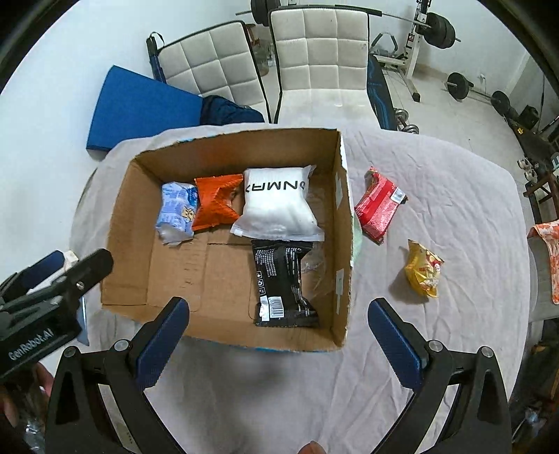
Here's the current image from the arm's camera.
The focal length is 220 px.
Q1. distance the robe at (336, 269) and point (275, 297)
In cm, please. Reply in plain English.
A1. No robe in view, so I can't say.

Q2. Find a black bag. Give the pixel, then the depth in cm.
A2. (283, 283), 28 cm

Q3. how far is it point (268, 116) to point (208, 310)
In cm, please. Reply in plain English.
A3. Estimated: 81 cm.

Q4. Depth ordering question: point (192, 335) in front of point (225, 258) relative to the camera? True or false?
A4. True.

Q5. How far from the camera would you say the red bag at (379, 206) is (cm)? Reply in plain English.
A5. 29 cm.

